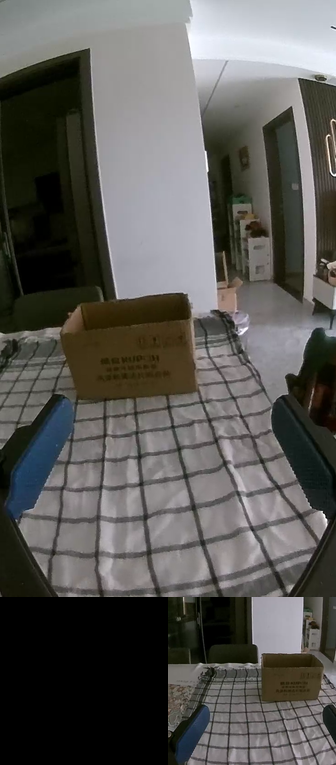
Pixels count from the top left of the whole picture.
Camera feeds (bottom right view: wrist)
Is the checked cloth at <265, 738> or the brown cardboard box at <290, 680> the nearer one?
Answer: the checked cloth
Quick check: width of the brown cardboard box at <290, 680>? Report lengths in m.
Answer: 0.229 m
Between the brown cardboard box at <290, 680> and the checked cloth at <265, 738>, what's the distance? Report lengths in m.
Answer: 0.221 m
